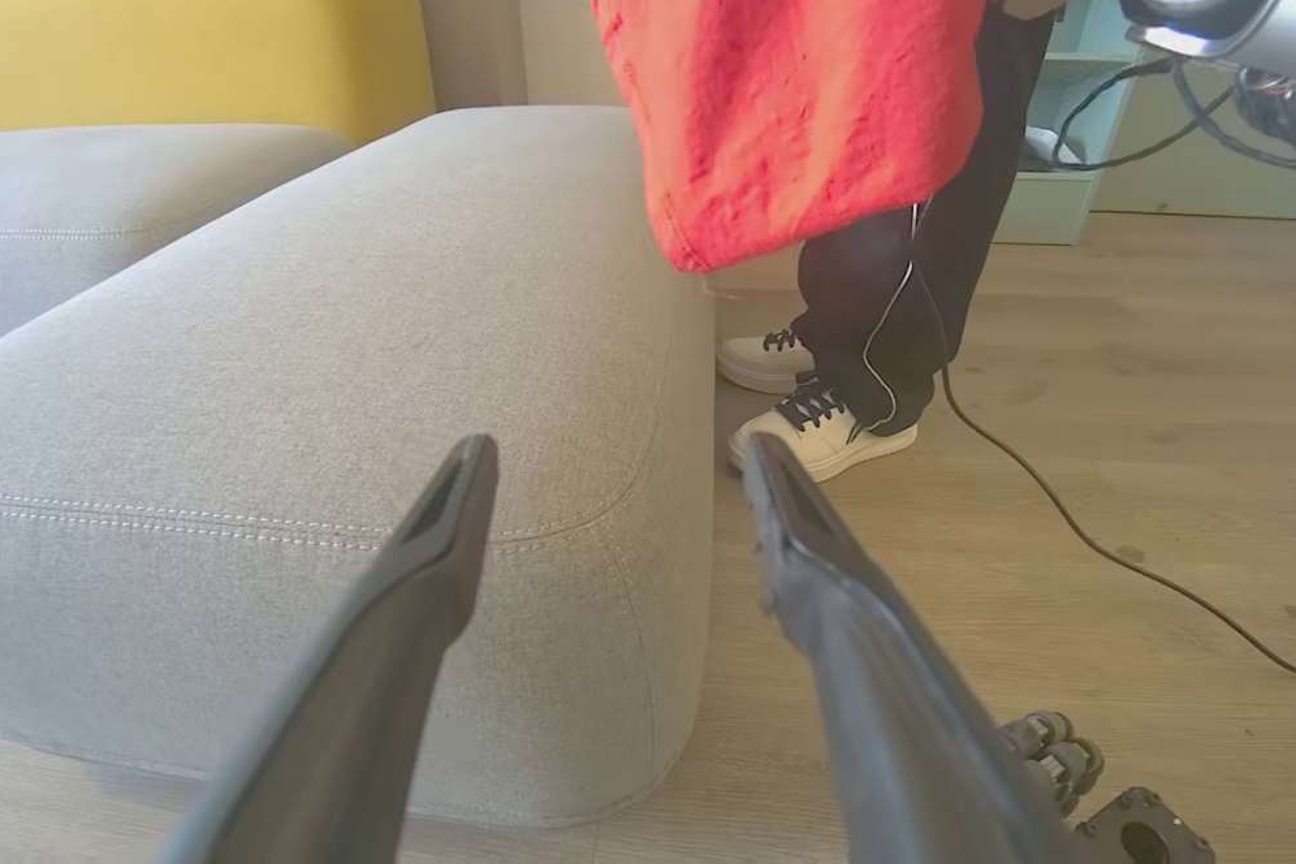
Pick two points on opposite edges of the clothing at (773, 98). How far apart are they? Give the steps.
Real size ≈ 13.6 cm
Edges: (626, 98), (979, 98)
Size in pixels = 979 - 626 = 353 px
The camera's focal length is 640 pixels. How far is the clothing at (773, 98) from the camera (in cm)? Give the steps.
Distance from the camera = focal length * real size / size in pixels = 640 * 13.6 / 353 = 24.7 cm
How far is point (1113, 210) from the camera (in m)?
1.724
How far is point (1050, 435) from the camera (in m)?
0.952
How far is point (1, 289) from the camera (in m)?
0.739
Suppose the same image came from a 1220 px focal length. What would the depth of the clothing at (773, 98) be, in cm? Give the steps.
Distance from the camera = focal length * real size / size in pixels = 1220 * 13.6 / 353 = 47.0 cm
